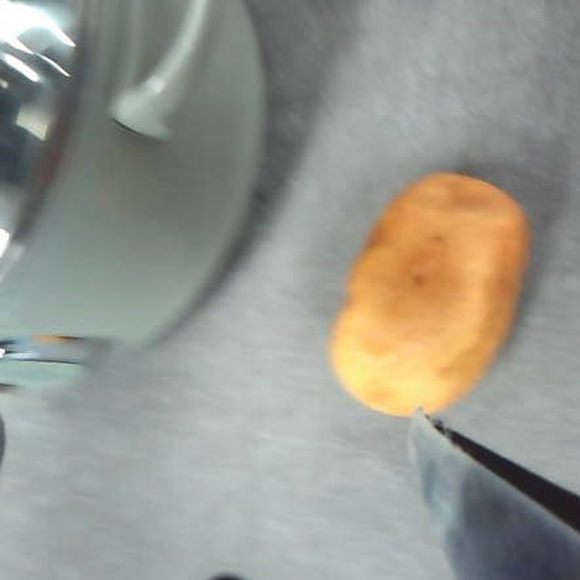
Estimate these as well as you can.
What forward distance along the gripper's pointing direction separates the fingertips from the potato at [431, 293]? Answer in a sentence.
Measured along the approach axis, the fingertips are short of the potato at [431, 293] by 7.9 centimetres.
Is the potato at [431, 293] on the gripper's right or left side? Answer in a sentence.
Aligning the TCP with the potato at [431, 293] requires a shift to the right.
